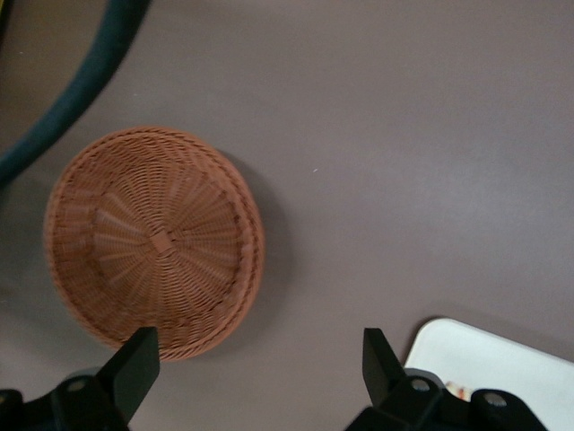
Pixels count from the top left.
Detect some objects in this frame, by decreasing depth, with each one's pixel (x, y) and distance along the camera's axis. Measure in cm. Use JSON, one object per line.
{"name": "brown wicker basket", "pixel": [145, 226], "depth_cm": 46.8}
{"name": "white plastic tray", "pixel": [461, 354], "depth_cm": 43.3}

